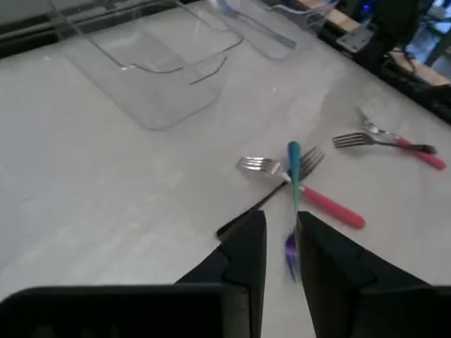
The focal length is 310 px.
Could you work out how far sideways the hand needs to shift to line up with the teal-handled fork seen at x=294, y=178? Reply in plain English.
Seen from the wrist camera, the teal-handled fork seen at x=294, y=178 is offset from the fingertips by 1.9in right.
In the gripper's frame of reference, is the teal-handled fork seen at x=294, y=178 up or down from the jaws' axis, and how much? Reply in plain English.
The gripper's vertical error to the teal-handled fork seen at x=294, y=178, expressed in its own frame, is 3.9in down.
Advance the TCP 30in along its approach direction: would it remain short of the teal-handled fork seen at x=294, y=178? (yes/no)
no
